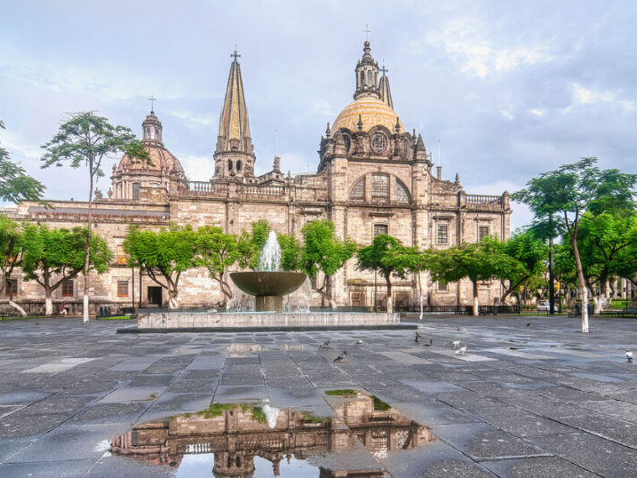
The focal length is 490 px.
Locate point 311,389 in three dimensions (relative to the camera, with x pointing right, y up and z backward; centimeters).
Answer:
(-9, -200, -651)

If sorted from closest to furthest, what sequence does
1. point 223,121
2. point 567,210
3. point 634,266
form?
1. point 567,210
2. point 634,266
3. point 223,121

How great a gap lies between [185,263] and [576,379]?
1115 inches

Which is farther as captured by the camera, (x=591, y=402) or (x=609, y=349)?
(x=609, y=349)

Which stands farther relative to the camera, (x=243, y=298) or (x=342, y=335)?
(x=243, y=298)

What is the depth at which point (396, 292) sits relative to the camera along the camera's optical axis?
43.8 m

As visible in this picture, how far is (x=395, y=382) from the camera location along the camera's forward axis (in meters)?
7.04

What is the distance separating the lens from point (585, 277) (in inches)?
1307

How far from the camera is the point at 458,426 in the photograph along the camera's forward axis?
4.61 metres

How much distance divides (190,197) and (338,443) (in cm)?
3997

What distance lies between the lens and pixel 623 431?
14.4 ft

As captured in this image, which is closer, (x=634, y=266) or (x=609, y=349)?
(x=609, y=349)

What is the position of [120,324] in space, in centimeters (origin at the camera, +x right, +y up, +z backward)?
(-948, -411, -2383)

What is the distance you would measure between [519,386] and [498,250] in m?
31.0

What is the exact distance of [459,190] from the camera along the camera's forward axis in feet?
157

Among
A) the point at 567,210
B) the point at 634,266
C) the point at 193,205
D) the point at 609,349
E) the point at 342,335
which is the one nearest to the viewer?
the point at 609,349

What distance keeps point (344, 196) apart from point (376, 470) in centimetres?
4101

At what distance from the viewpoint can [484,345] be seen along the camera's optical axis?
1256 centimetres

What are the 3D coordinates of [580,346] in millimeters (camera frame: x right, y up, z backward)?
(6613, -2720, -12096)

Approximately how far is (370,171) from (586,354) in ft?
119

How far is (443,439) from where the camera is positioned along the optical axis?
4.22 m

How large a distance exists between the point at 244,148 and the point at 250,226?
75.4 ft

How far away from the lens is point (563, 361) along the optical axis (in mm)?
9274
